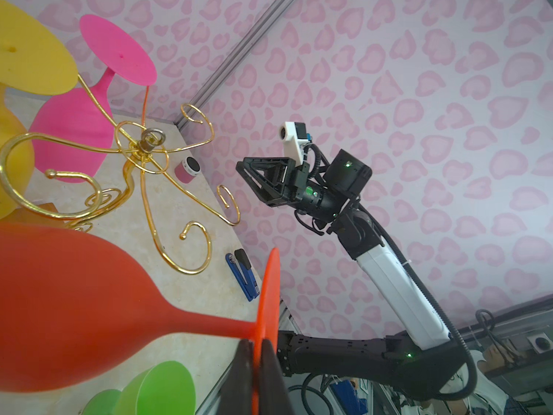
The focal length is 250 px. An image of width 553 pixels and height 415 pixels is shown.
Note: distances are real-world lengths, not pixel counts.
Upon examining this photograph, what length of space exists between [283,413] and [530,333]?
880 millimetres

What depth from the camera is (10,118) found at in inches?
7.35

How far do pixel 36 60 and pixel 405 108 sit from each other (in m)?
0.775

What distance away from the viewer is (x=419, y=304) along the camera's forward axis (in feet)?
1.389

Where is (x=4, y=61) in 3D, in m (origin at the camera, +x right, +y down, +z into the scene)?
(-0.171, -0.085, 0.139)

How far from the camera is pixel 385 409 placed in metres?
1.159

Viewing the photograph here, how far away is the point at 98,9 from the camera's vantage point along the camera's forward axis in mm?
480

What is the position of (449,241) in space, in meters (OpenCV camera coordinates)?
(0.466, 0.088, 0.721)

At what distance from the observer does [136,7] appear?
0.525 meters

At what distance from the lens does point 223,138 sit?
911 millimetres

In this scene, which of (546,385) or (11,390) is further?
(546,385)

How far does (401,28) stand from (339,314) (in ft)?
2.621

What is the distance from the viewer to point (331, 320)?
2.816 ft

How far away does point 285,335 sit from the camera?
56.8cm

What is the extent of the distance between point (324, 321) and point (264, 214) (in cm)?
40.3

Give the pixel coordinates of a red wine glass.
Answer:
[24, 304]

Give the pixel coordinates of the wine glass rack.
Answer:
(138, 152)

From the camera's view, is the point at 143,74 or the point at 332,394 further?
the point at 332,394

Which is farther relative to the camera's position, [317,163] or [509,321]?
[509,321]
